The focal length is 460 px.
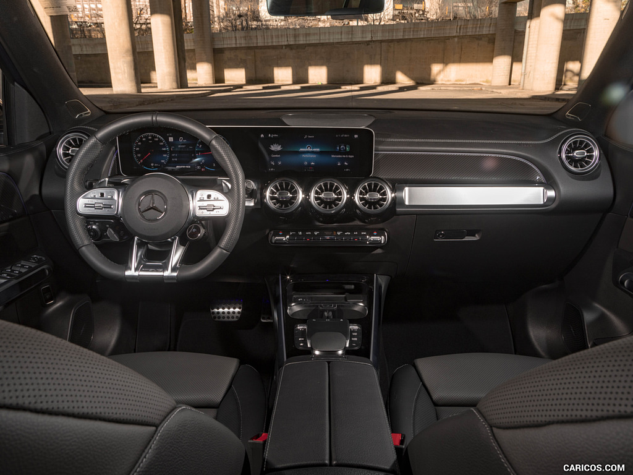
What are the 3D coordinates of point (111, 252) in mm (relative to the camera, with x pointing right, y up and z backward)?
(-1021, -72, -2281)

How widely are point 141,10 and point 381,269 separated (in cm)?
193

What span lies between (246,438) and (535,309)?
1.89 meters

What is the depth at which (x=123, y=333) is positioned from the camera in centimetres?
268

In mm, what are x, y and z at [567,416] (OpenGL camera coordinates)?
(278, -198, -506)

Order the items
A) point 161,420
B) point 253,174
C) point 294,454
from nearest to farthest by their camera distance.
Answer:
point 161,420 < point 294,454 < point 253,174

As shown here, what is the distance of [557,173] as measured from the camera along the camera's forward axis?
2.18 metres

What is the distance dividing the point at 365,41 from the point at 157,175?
177cm

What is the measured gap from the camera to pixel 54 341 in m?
0.55

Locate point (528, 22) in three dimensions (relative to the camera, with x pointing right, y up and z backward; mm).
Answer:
(1551, 1569, -3346)

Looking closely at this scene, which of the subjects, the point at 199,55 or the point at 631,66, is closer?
the point at 631,66

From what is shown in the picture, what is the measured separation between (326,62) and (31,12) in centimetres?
171

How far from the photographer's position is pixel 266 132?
2104 mm

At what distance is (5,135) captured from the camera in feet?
7.57

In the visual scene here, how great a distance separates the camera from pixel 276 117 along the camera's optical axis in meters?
2.32

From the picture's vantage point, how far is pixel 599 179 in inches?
85.4

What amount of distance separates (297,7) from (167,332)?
1958 millimetres

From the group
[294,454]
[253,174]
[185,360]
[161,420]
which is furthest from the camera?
[253,174]

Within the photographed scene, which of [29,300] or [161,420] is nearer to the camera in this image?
[161,420]

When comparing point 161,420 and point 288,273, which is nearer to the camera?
point 161,420

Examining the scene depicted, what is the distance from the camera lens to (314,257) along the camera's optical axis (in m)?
2.34

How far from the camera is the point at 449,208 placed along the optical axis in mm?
2186

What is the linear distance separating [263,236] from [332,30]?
1397 mm
